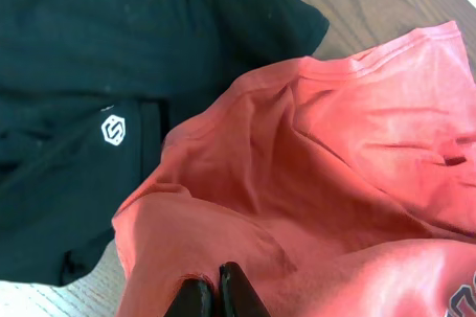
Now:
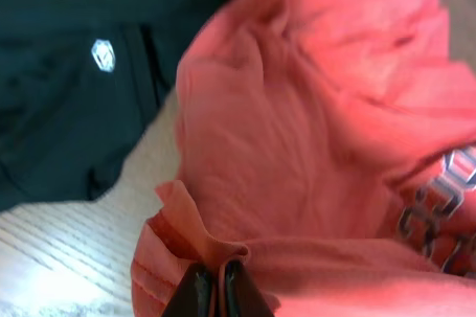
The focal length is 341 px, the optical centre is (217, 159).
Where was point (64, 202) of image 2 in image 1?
[29, 283]
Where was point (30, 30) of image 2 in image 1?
[37, 84]
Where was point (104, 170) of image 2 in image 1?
[83, 252]
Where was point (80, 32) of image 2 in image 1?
[91, 97]
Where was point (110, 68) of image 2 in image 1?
[117, 141]
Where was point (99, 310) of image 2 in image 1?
out of view
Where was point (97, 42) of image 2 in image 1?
[110, 112]
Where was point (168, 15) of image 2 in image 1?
[188, 94]
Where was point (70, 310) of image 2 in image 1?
out of view
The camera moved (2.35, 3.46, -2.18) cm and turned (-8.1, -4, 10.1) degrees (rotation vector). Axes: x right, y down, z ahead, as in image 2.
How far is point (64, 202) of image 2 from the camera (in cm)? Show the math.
In image 1: (29, 283)
Lens distortion: small
Without the rotation = (29, 283) rotated by (8.1, 4, -10.1) degrees = (85, 254)
Disparity in y = 254 - 202 = 52 px
Pixels from centre = 254 - 159 = 95 px
Depth = (focal length * move down - pixels from centre * move ahead) / disparity = (341 * 3.46 - 95 * (-2.18)) / 52 = (1179.86 - (-207.1)) / 52 = 1386.96 / 52 = 26.7 cm
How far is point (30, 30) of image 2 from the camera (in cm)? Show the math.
In image 1: (37, 84)
Lens distortion: small
Without the rotation = (37, 84) rotated by (8.1, 4, -10.1) degrees = (46, 67)
Disparity in y = 67 - 30 = 37 px
Pixels from centre = 67 - 159 = -92 px
Depth = (focal length * move down - pixels from centre * move ahead) / disparity = (341 * 3.46 - (-92) * (-2.18)) / 37 = (1179.86 - 200.56) / 37 = 979.3 / 37 = 26.5 cm
